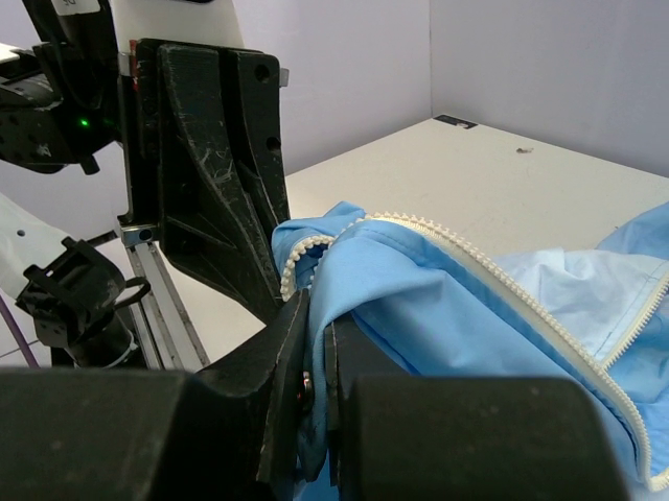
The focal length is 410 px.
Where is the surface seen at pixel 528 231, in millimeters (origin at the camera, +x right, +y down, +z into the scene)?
(270, -36, 569)

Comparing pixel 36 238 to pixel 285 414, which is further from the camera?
pixel 36 238

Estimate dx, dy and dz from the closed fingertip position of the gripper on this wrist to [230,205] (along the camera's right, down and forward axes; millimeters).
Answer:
(-38, -38, 23)

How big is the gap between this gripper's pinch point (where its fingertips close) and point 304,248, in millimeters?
23

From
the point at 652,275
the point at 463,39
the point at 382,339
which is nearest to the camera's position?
the point at 382,339

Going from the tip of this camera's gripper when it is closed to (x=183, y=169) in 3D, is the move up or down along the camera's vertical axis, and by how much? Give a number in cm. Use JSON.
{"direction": "up", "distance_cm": 5.8}

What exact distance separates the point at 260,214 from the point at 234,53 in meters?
0.07

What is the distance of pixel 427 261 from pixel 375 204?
1.810ft

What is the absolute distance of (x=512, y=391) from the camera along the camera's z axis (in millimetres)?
33

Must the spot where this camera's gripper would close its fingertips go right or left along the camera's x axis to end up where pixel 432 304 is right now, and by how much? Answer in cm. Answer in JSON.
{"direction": "right", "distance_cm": 3.9}

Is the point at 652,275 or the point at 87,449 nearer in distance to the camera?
the point at 87,449

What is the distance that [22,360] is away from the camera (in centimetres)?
51.6

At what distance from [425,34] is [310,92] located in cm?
30.4

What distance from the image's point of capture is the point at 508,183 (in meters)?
0.68

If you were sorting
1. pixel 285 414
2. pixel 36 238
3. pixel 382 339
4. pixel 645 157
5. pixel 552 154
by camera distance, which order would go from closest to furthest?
pixel 285 414 → pixel 382 339 → pixel 36 238 → pixel 645 157 → pixel 552 154

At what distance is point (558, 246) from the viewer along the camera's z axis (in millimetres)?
532

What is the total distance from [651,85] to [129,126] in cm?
72.1

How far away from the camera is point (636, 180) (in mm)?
627

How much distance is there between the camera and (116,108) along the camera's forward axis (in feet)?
0.80

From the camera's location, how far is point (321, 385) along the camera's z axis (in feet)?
0.33

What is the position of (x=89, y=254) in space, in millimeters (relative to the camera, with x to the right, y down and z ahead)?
(-252, -3, 417)

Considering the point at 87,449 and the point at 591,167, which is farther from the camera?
the point at 591,167

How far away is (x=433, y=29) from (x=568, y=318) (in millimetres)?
793

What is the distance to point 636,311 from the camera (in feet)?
1.00

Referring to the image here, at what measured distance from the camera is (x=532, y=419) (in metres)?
0.03

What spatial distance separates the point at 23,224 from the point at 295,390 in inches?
16.29

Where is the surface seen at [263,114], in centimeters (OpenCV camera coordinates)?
(-3.3, -6.7, 19.0)
